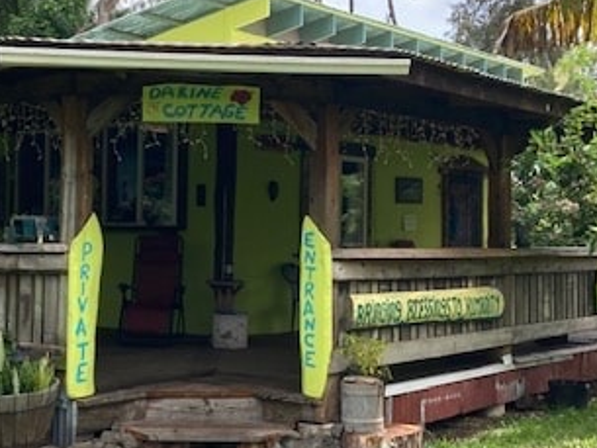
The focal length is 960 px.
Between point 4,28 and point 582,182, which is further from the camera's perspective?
point 4,28

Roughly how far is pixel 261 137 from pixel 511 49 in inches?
120

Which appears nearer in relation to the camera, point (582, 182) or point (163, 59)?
point (163, 59)

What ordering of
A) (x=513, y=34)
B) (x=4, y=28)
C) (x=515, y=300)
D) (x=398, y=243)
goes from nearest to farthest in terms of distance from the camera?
(x=513, y=34), (x=515, y=300), (x=398, y=243), (x=4, y=28)

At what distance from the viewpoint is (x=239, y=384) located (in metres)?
7.11

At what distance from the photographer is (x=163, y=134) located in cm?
973

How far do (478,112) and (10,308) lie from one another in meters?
4.81

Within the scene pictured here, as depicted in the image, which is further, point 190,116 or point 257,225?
point 257,225

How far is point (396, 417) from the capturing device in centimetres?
732

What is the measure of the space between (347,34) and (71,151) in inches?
224

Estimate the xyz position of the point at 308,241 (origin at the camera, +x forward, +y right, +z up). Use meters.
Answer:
(6.71, 0.06, -0.12)

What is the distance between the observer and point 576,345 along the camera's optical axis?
10335 millimetres

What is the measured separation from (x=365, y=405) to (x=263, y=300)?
3514mm

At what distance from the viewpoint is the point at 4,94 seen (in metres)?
7.02

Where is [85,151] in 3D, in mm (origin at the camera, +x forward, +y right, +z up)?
(6535, -1465, 497)

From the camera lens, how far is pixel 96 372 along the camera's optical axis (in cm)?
757

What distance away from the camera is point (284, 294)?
10195 millimetres

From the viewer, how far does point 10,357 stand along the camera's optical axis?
6.20m

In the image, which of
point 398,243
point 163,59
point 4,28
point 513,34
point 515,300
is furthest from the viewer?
point 4,28

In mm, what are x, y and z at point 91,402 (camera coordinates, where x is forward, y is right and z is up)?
(6487, -1415, -1214)

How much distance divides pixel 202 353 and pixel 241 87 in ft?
9.92

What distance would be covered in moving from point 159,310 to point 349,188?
8.47ft

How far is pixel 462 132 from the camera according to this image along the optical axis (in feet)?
32.2
